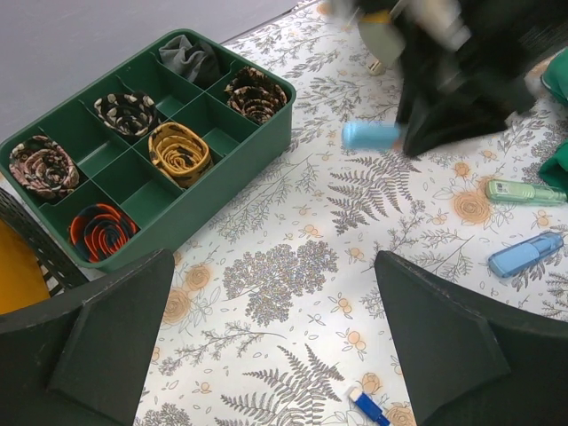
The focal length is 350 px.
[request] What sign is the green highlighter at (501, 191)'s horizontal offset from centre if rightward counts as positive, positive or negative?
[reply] positive
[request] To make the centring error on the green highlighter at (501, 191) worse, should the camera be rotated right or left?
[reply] left
